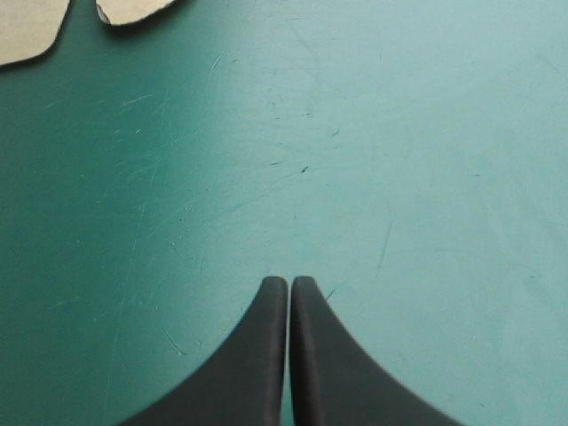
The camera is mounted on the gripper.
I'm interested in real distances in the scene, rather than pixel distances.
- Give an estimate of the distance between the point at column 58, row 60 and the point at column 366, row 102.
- 8.6 inches.
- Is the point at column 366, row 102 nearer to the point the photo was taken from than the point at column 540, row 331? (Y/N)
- N.
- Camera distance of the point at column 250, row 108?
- 11.4 inches.
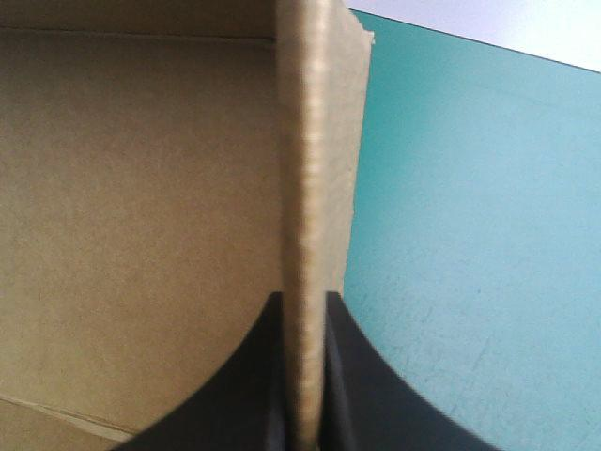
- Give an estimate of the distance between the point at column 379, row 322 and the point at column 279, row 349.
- 11.8 inches.
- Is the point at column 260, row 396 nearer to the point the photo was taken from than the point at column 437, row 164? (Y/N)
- Y.
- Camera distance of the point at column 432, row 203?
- 16.2 inches.
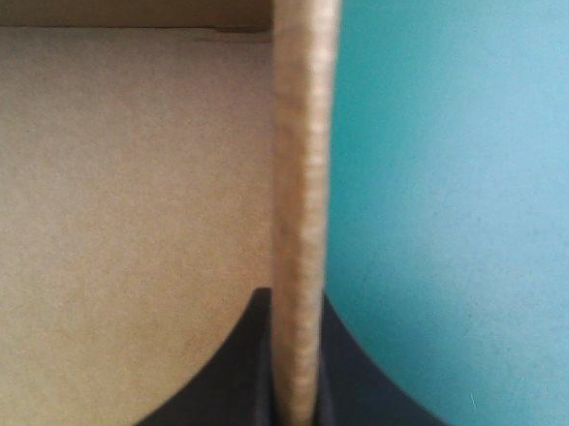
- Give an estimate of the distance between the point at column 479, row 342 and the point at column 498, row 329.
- 0.6 inches.
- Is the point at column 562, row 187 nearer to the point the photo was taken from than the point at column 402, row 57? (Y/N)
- Y.
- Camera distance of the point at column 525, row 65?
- 15.3 inches.
